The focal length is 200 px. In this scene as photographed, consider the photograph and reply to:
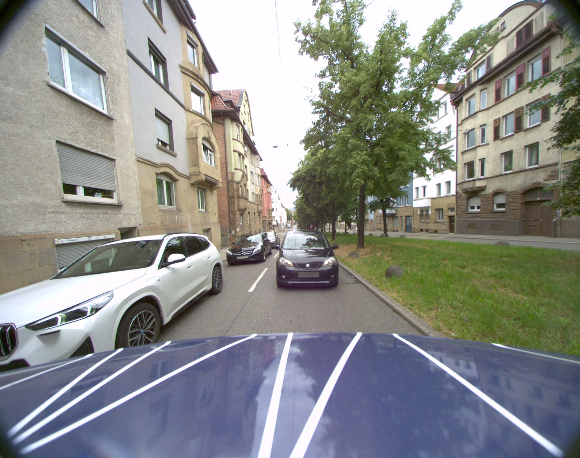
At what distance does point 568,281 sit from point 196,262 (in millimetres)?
7738

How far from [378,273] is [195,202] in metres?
12.1

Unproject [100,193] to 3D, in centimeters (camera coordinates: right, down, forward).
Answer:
(-673, -134, 718)

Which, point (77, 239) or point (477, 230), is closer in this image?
point (77, 239)

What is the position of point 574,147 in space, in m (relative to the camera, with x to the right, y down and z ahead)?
(5.83, -1.73, 4.19)

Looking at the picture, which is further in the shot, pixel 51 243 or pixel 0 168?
pixel 51 243

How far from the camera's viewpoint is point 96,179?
22.9 ft

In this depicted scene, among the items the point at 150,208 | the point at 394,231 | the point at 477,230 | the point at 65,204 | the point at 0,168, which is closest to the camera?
the point at 0,168

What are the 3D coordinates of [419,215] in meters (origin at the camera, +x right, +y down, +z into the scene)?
(19.15, -2.28, 30.52)

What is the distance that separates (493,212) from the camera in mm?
18881

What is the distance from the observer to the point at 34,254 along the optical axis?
16.8 feet

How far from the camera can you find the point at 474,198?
21.1m

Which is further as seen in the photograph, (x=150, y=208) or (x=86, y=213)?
(x=150, y=208)

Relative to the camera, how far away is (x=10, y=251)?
15.4 feet

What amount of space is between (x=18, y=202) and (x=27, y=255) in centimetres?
128

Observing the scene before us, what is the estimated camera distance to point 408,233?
1286 inches

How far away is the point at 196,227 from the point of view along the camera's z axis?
13.4 m

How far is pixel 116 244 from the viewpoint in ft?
24.3

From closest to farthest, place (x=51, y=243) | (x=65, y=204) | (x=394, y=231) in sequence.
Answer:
(x=51, y=243)
(x=65, y=204)
(x=394, y=231)

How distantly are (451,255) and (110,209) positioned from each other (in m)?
13.0

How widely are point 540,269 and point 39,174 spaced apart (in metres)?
13.2

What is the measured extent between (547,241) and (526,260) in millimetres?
12812

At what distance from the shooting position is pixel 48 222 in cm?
550
